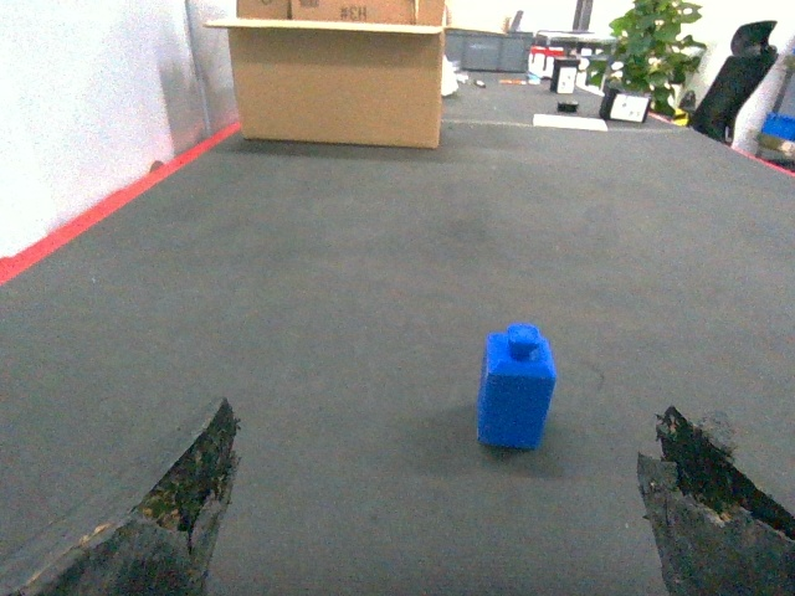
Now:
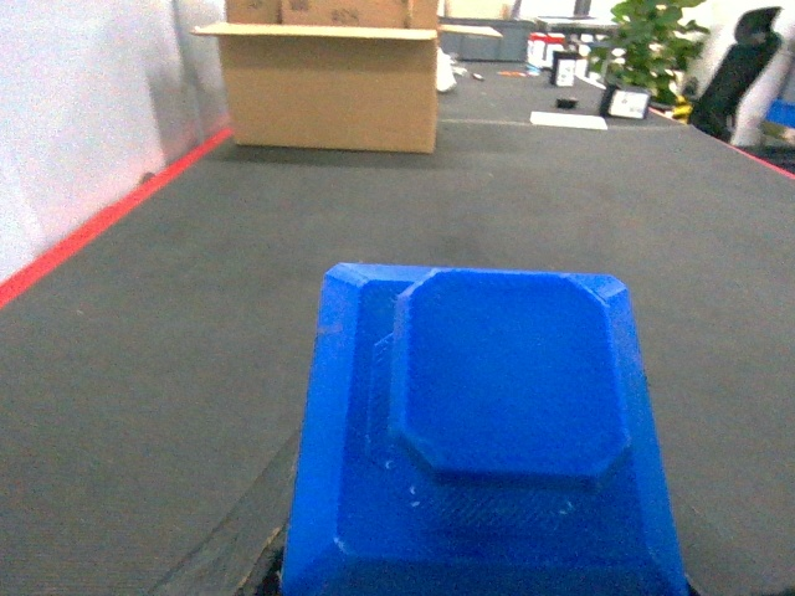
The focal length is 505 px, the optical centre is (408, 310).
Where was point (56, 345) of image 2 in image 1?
[71, 308]
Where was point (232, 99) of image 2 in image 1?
[241, 93]
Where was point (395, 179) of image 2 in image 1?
[401, 170]
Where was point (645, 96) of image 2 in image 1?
[645, 100]
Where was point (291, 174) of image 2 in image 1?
[298, 164]
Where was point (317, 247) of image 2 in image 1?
[326, 227]
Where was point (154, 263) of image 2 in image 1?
[166, 239]
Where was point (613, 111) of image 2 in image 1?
[613, 114]
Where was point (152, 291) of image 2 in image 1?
[164, 263]
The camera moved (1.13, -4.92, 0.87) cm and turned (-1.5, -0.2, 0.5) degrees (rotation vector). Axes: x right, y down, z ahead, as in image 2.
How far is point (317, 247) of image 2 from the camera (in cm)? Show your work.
Same point in image 1: (326, 227)
Lens distortion: small
With the camera's turn undone = (326, 227) rotated by (1.5, 0.2, -0.5) degrees = (327, 214)
Shift in y = 214 - 247 = -33 px
Pixels from centre = 214 - 310 = -96 px
Depth = (focal length × move down - pixels from centre × move ahead) / shift = (505 × (-4.92) - (-96) × 0.87) / (-33) = (-2484.6 - (-83.52)) / (-33) = -2401.08 / (-33) = 72.8 cm
